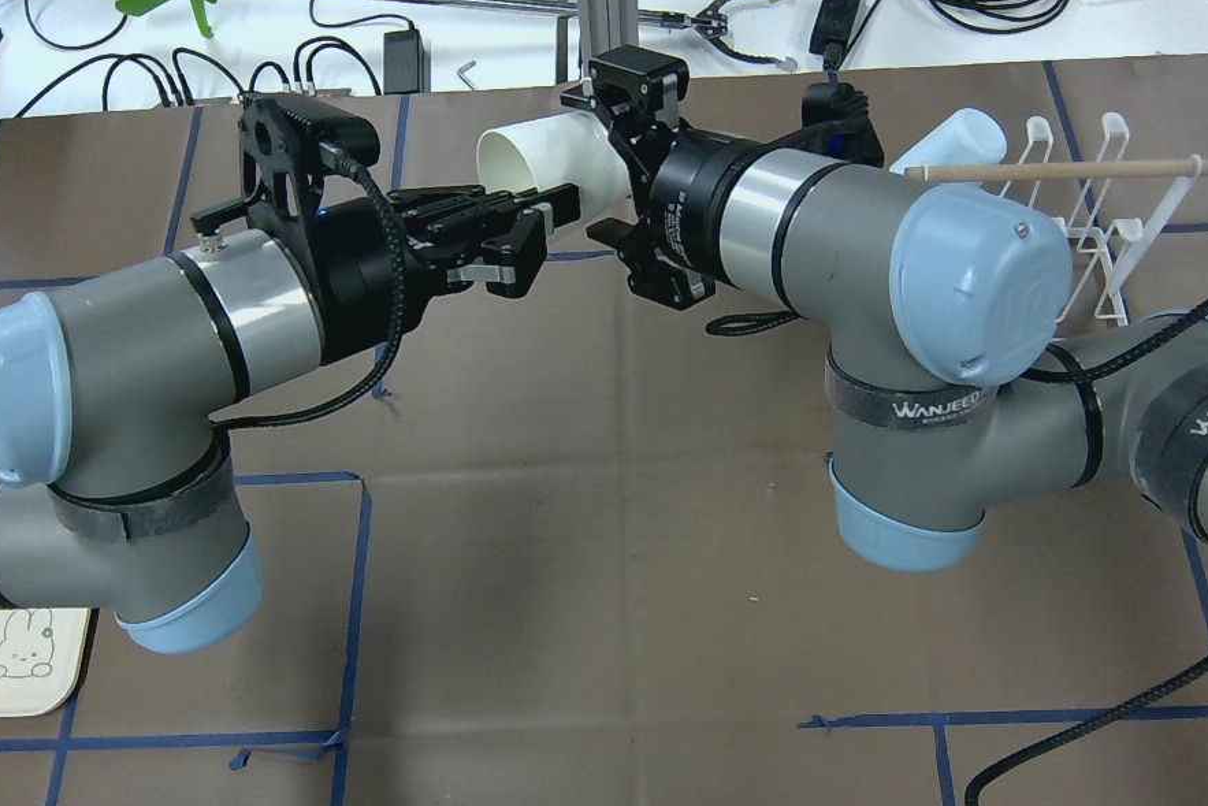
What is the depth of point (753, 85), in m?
1.070
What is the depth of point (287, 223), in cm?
45.4
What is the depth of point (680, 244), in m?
0.507
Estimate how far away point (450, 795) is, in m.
0.773
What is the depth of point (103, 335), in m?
0.406
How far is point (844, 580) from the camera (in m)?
0.829
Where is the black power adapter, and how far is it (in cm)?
(406, 55), 121.7 cm
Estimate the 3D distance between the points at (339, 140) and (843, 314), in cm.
23.5
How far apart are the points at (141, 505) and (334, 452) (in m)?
0.467
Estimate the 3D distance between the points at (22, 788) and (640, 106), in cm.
73.8
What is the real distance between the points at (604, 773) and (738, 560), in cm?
21.7
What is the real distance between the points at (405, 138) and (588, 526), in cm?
50.8
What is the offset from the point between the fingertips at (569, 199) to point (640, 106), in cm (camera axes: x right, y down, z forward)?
4.1, -3.3, -5.8
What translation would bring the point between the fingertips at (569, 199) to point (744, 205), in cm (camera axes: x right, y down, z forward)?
8.9, 3.8, -11.7
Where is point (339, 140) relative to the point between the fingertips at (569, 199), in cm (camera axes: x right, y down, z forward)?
-9.5, 2.0, -15.8
